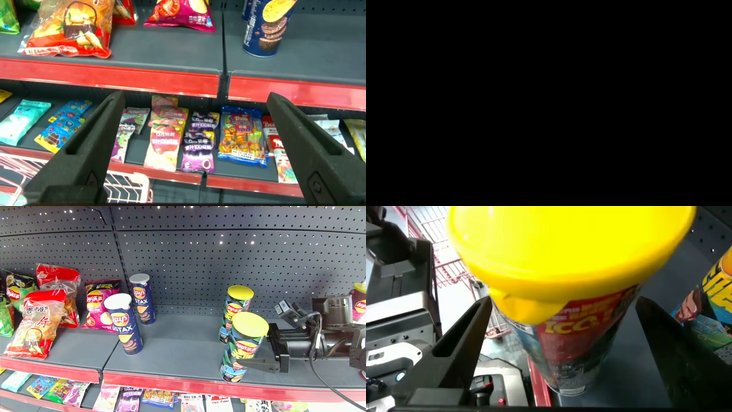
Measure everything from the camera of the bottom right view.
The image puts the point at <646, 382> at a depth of 21.2 cm.
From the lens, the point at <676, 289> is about 27.8 cm away.
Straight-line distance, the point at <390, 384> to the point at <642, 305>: 46.0 cm.
